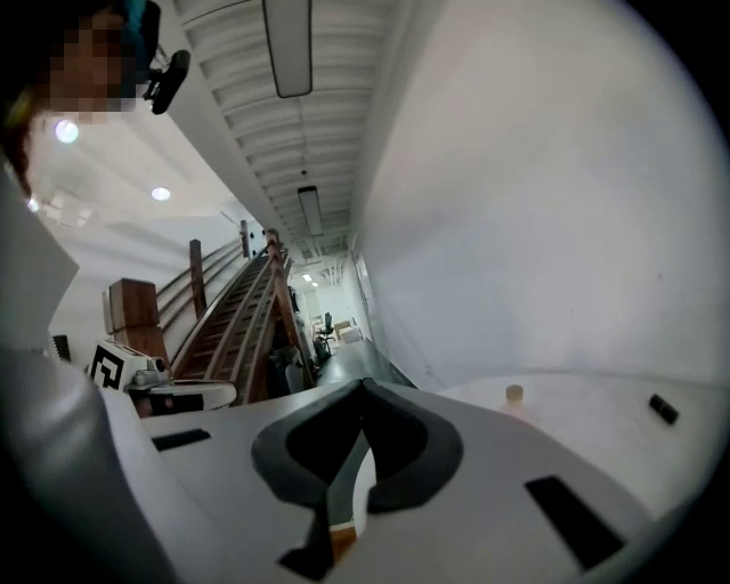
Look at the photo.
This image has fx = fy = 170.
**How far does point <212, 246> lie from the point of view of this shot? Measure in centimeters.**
271.9 cm

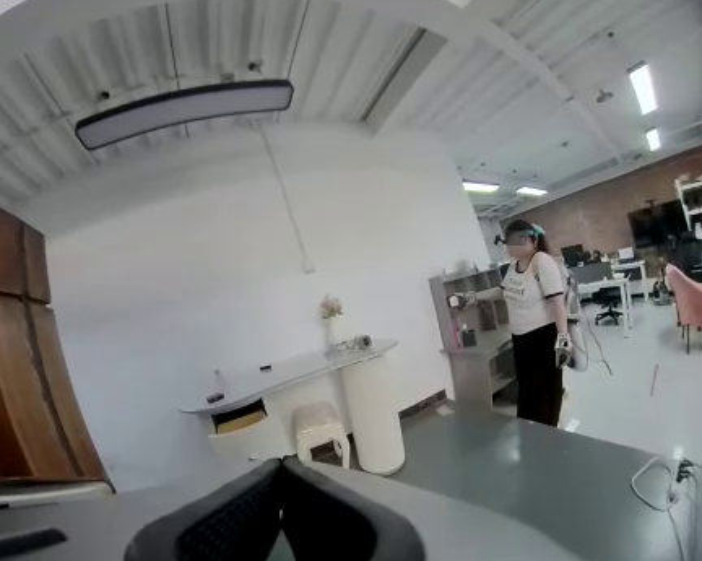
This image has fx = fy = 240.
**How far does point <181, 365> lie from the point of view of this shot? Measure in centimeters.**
118.6 cm

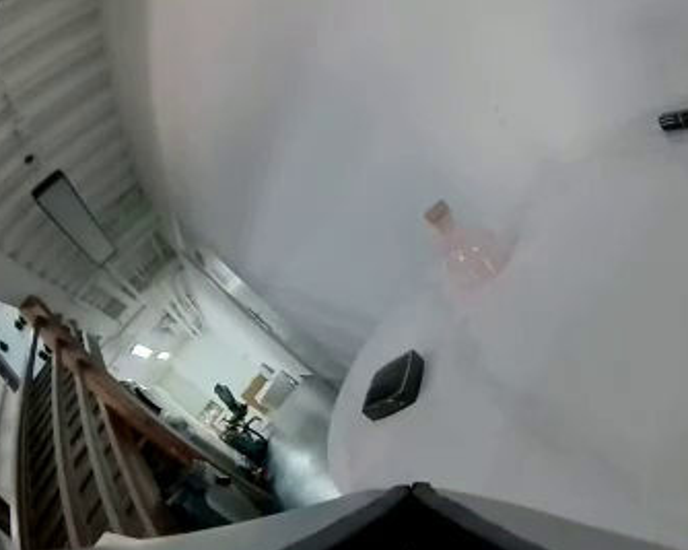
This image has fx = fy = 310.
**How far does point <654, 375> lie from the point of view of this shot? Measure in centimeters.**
10.3 cm

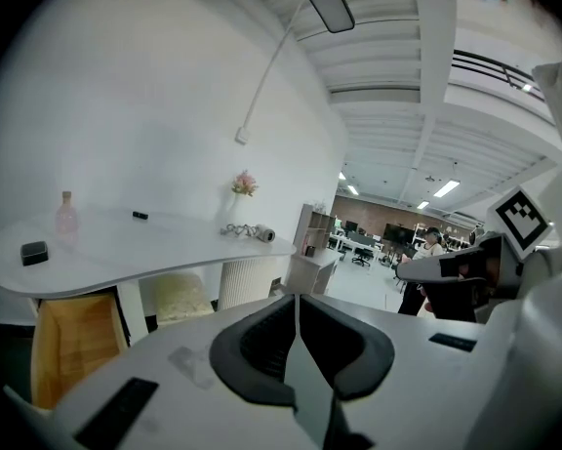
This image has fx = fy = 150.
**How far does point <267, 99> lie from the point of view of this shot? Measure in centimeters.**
91.7 cm

